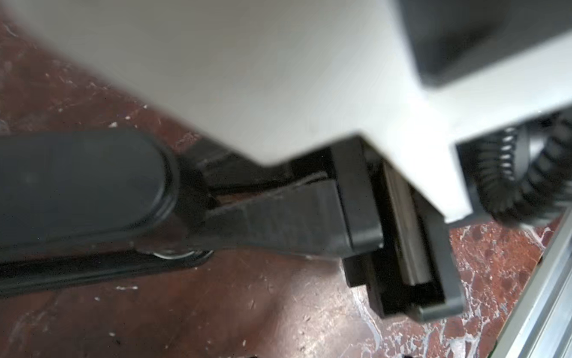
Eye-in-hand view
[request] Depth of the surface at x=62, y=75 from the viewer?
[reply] approximately 15.0 cm
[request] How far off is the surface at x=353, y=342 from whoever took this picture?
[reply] approximately 15.1 cm
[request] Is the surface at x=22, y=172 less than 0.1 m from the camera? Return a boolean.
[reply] true
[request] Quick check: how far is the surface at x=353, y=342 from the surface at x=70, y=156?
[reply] approximately 14.6 cm
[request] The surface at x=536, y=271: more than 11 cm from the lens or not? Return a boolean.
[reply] true
